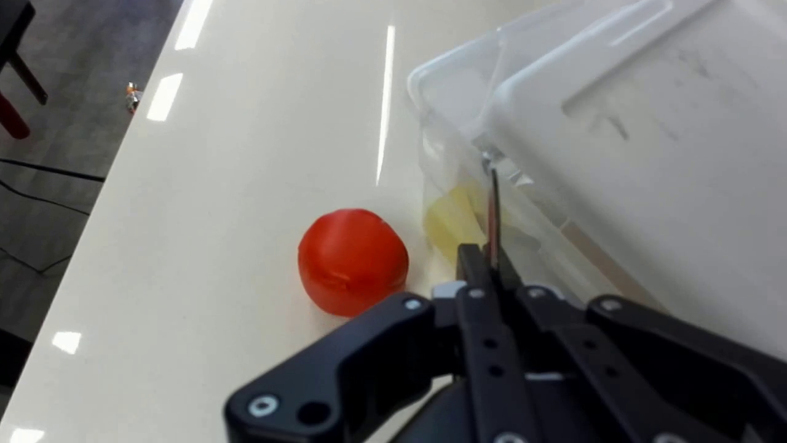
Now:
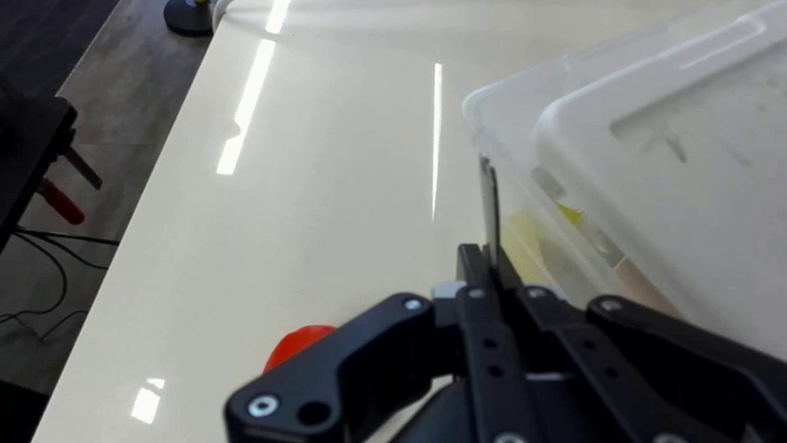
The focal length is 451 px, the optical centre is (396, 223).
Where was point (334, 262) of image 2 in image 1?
[349, 167]
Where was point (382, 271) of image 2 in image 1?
[394, 178]
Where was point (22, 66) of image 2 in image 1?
out of view
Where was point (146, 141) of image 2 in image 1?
[74, 70]
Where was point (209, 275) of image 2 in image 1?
[224, 170]
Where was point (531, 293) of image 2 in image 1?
on the gripper
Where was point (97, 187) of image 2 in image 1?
[42, 102]
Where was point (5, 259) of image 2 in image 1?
out of view
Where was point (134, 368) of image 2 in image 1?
[154, 249]
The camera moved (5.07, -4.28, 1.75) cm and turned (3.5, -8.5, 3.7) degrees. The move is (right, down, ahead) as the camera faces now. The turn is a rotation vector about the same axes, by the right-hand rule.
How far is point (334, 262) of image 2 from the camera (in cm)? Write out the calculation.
In image 1: (349, 167)
Lens distortion: small
With the camera's turn undone = (349, 167) rotated by (-3.5, 8.5, -3.7) degrees = (414, 196)
Disparity in x = 414 - 334 = 80 px
Pixels from centre = 414 - 396 = 18 px
Depth = (focal length · move right - pixels from centre · move ahead) / disparity = (451 · 5.07 - 18 · 1.75) / 80 = (2286.57 - 31.5) / 80 = 2255.07 / 80 = 28.2 cm
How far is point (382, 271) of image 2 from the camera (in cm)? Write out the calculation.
In image 1: (394, 178)
Lens distortion: small
With the camera's turn undone = (394, 178) rotated by (-3.5, 8.5, -3.7) degrees = (459, 203)
Disparity in x = 459 - 382 = 77 px
Pixels from centre = 459 - 396 = 63 px
Depth = (focal length · move right - pixels from centre · move ahead) / disparity = (451 · 5.07 - 63 · 1.75) / 77 = (2286.57 - 110.25) / 77 = 2176.32 / 77 = 28.3 cm
